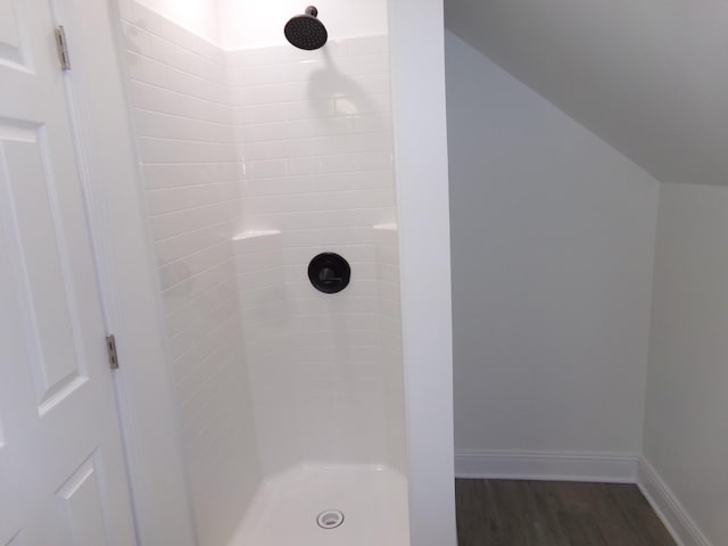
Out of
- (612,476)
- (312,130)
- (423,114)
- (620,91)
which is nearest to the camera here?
(423,114)

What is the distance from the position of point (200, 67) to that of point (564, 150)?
158cm

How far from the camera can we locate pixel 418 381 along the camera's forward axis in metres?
1.35

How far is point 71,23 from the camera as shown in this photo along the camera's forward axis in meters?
1.14

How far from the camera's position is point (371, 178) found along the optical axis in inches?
80.0

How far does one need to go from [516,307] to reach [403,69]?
1469 millimetres

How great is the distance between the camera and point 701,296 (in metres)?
1.86

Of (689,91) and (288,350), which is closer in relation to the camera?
(689,91)

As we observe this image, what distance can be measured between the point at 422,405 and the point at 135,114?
1.15 meters

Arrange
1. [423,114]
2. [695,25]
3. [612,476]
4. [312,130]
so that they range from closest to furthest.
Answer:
[695,25]
[423,114]
[312,130]
[612,476]

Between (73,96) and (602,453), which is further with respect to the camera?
(602,453)

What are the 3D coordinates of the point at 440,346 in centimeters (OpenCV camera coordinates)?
(21, 20, 133)

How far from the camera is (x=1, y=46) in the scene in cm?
97

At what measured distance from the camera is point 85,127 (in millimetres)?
1181

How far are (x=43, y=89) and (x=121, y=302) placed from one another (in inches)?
21.0

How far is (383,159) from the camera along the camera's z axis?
2.01 meters

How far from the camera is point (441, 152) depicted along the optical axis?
4.12 feet

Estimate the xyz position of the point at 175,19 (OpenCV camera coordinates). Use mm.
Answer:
(-627, -842, 1605)

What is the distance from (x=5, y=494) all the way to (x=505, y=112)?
7.14 ft

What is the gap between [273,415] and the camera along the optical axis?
2.17m

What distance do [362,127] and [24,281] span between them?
135 cm

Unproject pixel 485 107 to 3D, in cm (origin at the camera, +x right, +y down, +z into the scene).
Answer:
(55, -76, 221)

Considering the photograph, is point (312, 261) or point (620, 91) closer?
point (620, 91)
